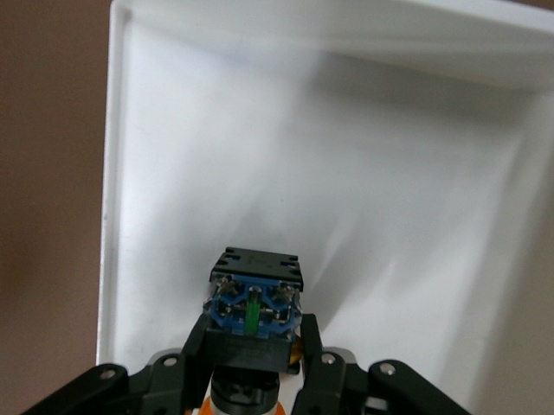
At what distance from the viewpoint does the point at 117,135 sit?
0.501ft

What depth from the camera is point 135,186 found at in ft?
0.530

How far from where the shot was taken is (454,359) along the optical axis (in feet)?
0.631

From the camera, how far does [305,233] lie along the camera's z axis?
16.9cm

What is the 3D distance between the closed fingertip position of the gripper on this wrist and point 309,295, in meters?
0.033

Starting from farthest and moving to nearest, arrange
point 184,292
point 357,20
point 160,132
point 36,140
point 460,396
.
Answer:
point 36,140, point 460,396, point 184,292, point 160,132, point 357,20

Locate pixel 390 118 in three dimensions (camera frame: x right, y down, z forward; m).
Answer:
(0.053, -0.042, 0.157)

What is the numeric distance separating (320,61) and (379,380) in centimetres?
13.0

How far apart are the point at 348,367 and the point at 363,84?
0.119 m

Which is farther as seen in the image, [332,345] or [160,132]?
[332,345]

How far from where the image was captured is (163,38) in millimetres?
147

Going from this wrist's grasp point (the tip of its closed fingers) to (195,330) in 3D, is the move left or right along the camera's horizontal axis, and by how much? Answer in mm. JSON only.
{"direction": "left", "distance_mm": 24}

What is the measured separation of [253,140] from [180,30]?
57 millimetres

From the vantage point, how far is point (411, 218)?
0.169 m

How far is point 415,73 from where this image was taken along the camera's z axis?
15.2 cm

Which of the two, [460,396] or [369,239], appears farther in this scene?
[460,396]

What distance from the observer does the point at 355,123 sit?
6.18 inches

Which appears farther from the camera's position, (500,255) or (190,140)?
(500,255)

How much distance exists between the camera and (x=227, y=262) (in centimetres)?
14.9

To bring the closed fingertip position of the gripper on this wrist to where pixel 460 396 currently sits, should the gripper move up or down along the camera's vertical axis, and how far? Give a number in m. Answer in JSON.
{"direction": "down", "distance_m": 0.053}

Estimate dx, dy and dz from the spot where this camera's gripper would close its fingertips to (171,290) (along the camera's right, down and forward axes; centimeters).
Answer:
(-4.6, -1.7, 1.3)

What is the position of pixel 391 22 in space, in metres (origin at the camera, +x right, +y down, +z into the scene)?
(0.033, -0.055, 0.098)

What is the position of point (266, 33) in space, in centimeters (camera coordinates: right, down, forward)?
(-0.5, -7.5, 14.1)

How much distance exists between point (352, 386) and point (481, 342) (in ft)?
0.418

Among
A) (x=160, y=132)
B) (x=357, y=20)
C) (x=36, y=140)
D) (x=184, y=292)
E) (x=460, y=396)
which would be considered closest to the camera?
(x=357, y=20)

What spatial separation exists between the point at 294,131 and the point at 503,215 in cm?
11.8

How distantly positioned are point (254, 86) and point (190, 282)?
0.103 meters
